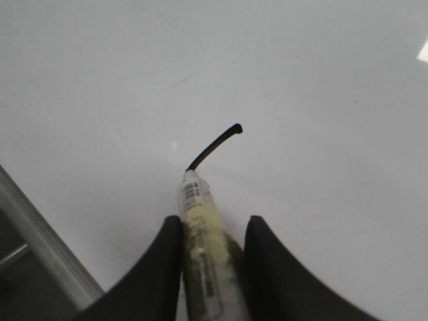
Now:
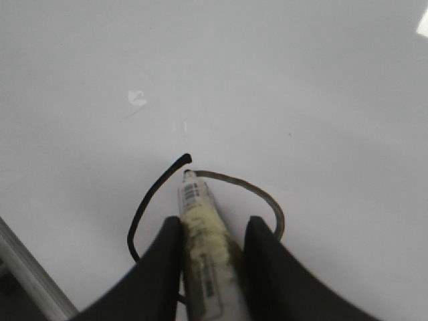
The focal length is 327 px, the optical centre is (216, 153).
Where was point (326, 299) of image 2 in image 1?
on the gripper
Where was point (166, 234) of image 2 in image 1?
on the gripper
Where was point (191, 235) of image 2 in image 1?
on the gripper
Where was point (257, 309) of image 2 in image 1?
on the gripper
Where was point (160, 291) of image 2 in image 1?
on the gripper
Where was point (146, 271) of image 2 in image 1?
on the gripper
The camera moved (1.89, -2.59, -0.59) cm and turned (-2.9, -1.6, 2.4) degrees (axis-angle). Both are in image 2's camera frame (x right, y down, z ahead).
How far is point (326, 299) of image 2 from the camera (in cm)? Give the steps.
In image 1: it moves with the camera, so can't triangulate
Depth by eye: about 6.8 cm
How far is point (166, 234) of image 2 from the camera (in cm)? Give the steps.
In image 1: it moves with the camera, so can't triangulate
Depth by eye: about 9.9 cm
